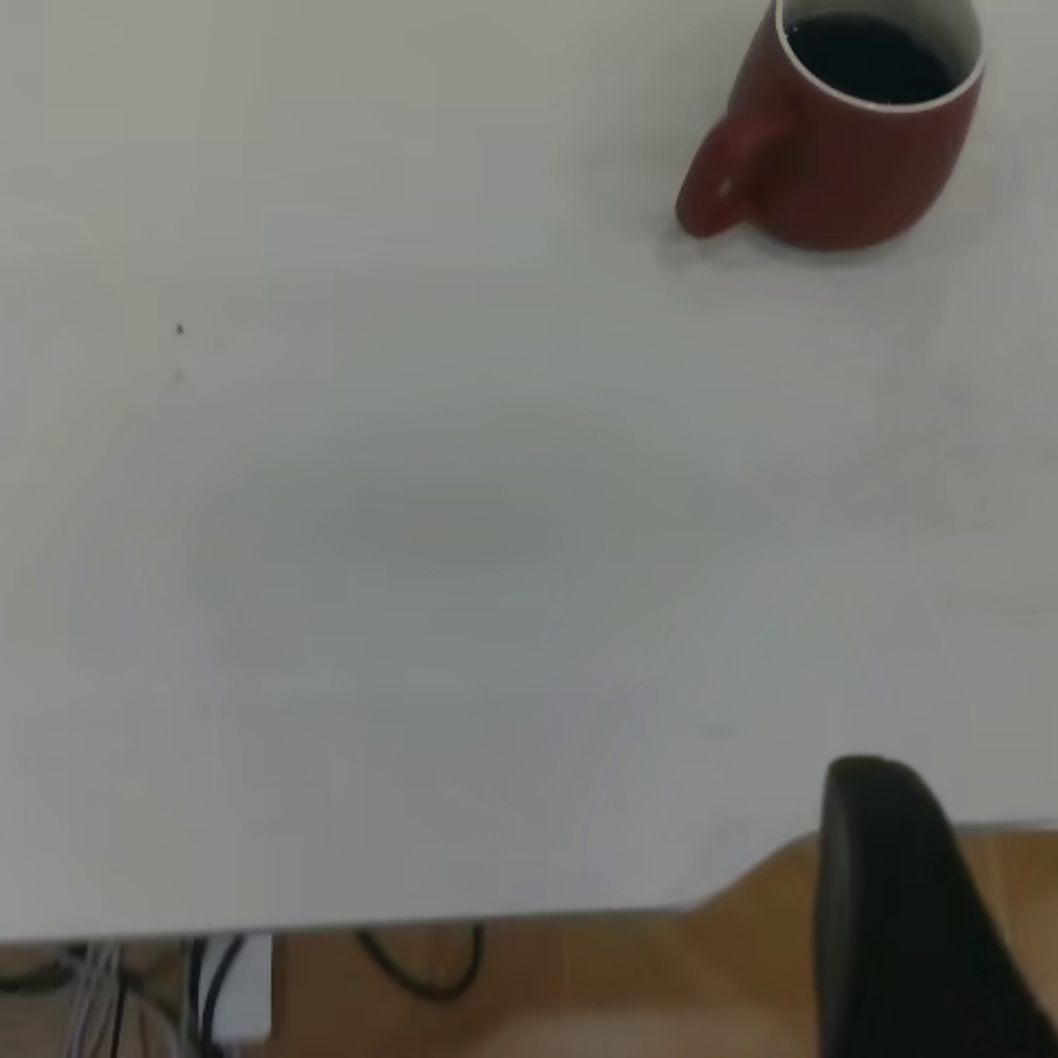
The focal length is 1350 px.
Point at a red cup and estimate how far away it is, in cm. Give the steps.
Pixel: (823, 166)
Edges: (717, 124), (968, 124)
Size in pixels = 968 - 717 = 251 px
Physical size ≈ 9.4 cm
Depth = focal length * physical size / size in pixels = 1350 * 9.4 / 251 = 50.6 cm
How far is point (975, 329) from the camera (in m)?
0.551
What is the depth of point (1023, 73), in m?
0.602
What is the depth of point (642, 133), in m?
0.579
